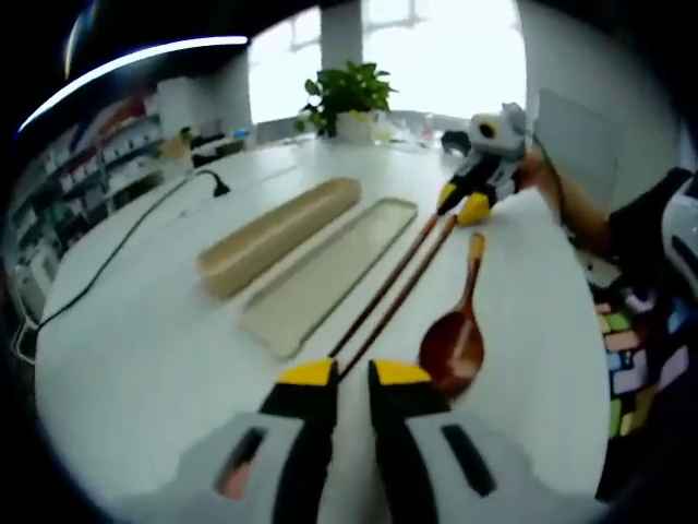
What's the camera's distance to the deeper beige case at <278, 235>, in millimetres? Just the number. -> 200
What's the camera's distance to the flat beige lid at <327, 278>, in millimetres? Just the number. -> 182
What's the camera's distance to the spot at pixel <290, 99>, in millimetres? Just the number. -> 2676
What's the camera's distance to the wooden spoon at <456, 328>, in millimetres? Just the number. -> 120
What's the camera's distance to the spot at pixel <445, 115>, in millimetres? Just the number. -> 1803
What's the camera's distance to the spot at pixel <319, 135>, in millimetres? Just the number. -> 1138
